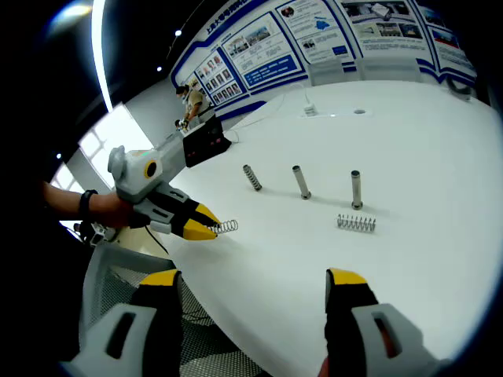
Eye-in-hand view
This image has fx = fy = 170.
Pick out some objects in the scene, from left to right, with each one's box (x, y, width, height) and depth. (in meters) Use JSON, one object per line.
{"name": "blue white poster board", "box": [196, 50, 47, 55], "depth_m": 2.656}
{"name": "metal pin", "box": [292, 166, 19, 33], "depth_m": 0.249}
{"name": "white power strip", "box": [304, 104, 14, 13], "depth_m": 0.471}
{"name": "gray mesh basket", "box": [308, 57, 38, 29], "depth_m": 1.324}
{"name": "metal pin", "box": [351, 170, 12, 40], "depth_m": 0.190}

